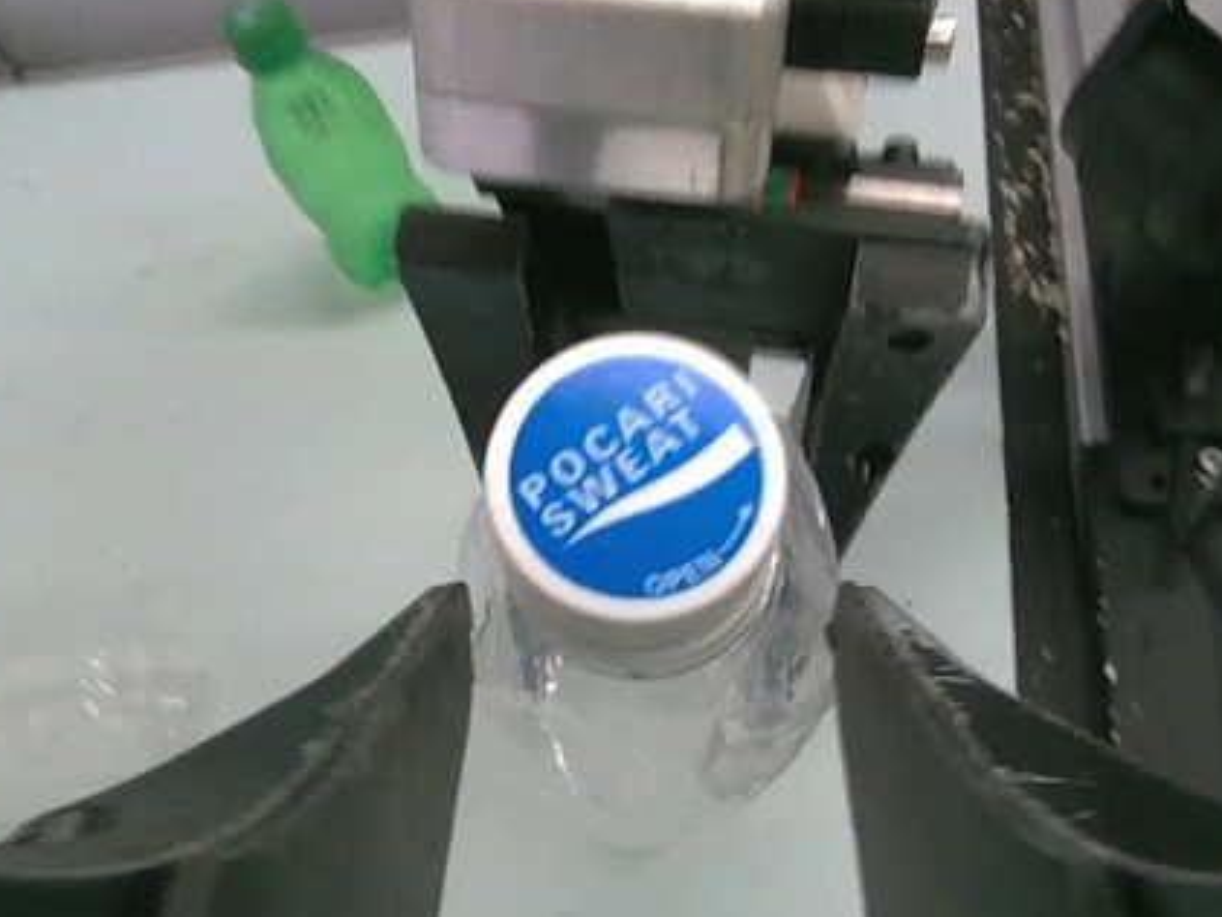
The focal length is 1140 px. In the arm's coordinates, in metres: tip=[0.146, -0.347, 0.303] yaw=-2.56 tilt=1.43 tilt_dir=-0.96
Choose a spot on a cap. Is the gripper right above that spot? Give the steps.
Cap: pixel (628, 480)
Spot straight below the gripper: (651, 613)
Offset right in the image ≈ 0.009 m (measured parallel to the ground, though from here the point appears left of the landing spot)
Offset up in the image ≈ -0.007 m (measured parallel to the ground, though from here the point appears above the landing spot)
Image right, in the arm's axes = (cos(yaw), sin(yaw)) = (cos(-2.56), sin(-2.56)) = (-0.836, -0.549)
Image up, in the arm's axes = (-sin(yaw), cos(yaw)) = (0.549, -0.836)
Move = offset right * image right + offset up * image up = 0.009 * (-0.836, -0.549) + (-0.007) * (0.549, -0.836) = (-0.011, 0.001) m
Goal = tip + move = (0.146, -0.347) + (-0.011, 0.001) = (0.135, -0.346) m
Length of the move = sqrt((-0.011)^2 + 0.001^2) = 0.011 m
Lined up (within 0.02 m)? 0.011 < 0.02, so yes
